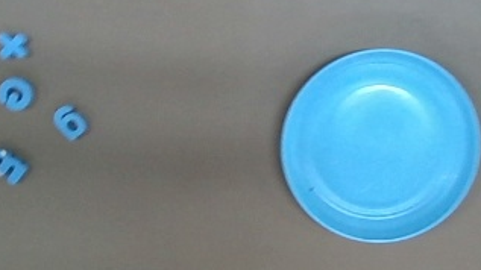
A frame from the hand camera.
Q1. In this picture, how far from the camera is the blue plate?
A1. 603 millimeters

Q2. The blue plate less wide than 90 millimeters?
A2. No

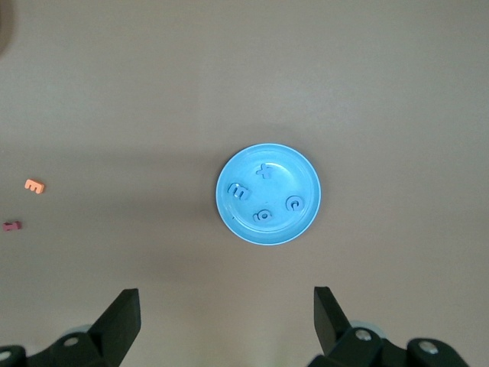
Q3. In this picture, how far from the camera is the blue plate?
A3. 578 millimeters

